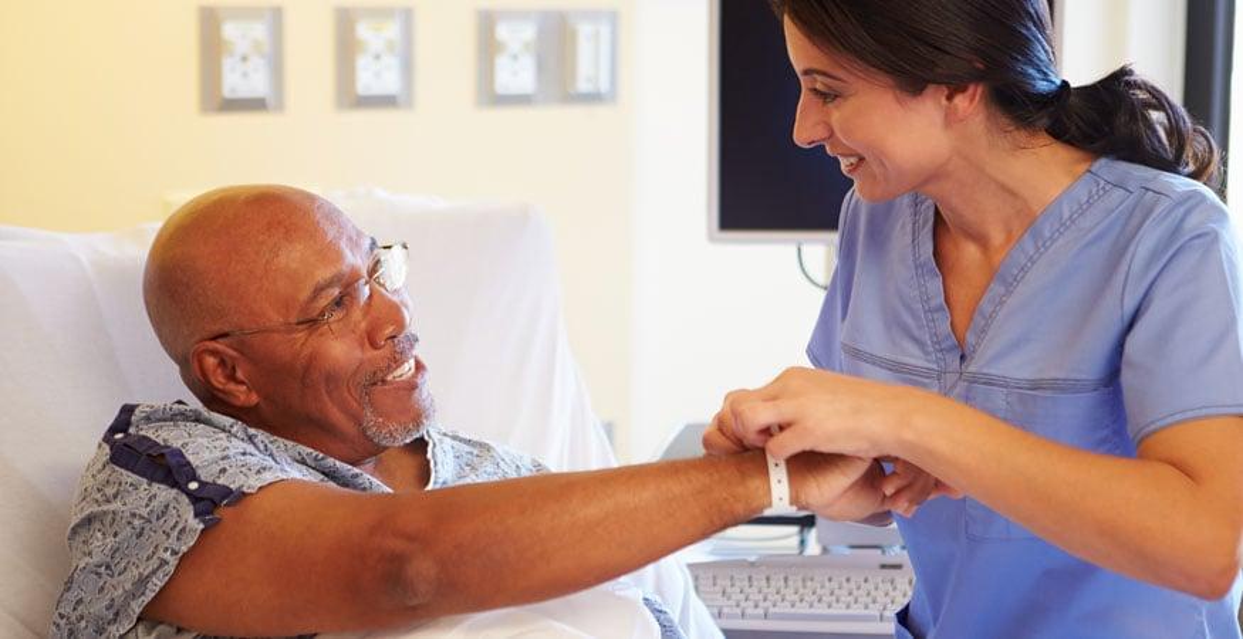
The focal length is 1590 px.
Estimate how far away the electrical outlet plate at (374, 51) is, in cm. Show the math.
Edges: (374, 8), (374, 109)
Actual span ≈ 19.0 cm
Span in pixels = 109 - 8 = 101 px
Depth = focal length · actual span / span in pixels = 1590 · 19.0 / 101 = 299.1 cm
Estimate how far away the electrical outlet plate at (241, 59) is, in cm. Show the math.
Edges: (241, 7), (241, 112)
Actual span ≈ 19.4 cm
Span in pixels = 112 - 7 = 105 px
Depth = focal length · actual span / span in pixels = 1590 · 19.4 / 105 = 293.8 cm
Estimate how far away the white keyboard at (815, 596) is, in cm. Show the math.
Edges: (697, 592), (911, 592)
Actual span ≈ 28.9 cm
Span in pixels = 911 - 697 = 214 px
Depth = focal length · actual span / span in pixels = 1590 · 28.9 / 214 = 214.7 cm
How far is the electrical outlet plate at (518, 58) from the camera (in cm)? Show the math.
Edges: (517, 10), (517, 106)
Actual span ≈ 18.2 cm
Span in pixels = 106 - 10 = 96 px
Depth = focal length · actual span / span in pixels = 1590 · 18.2 / 96 = 301.4 cm
